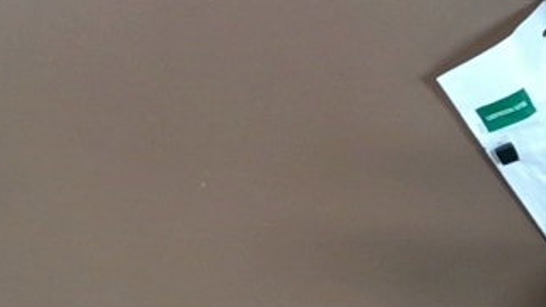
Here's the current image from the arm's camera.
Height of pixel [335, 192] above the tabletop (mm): 0
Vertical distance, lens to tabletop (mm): 535
